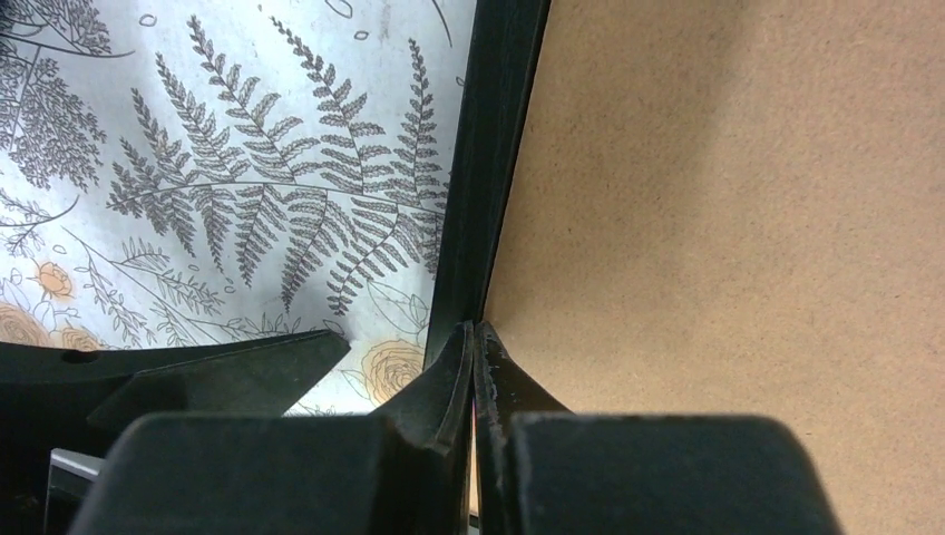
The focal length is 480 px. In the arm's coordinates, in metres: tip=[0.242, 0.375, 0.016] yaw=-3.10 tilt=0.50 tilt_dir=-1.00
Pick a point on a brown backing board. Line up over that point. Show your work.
Brown backing board: at (720, 272)
Where the gripper would land: (478, 325)
Error right in the picture ≈ 0.065 m
Error up in the picture ≈ 0.026 m
Picture right, in the arm's axes = (cos(yaw), sin(yaw)) = (cos(-3.10), sin(-3.10)) = (-0.999, -0.042)
Picture up, in the arm's axes = (-sin(yaw), cos(yaw)) = (0.042, -0.999)
Move = error right · picture right + error up · picture up = 0.065 · (-0.999, -0.042) + 0.026 · (0.042, -0.999) = (-0.064, -0.029) m
Goal = tip + move = (0.242, 0.375) + (-0.064, -0.029) = (0.178, 0.346) m
Distance to move = √((-0.064)² + (-0.029)²) = 0.070 m
Lined up to begin with (within 0.02 m)? 0.070 ≥ 0.02, so no
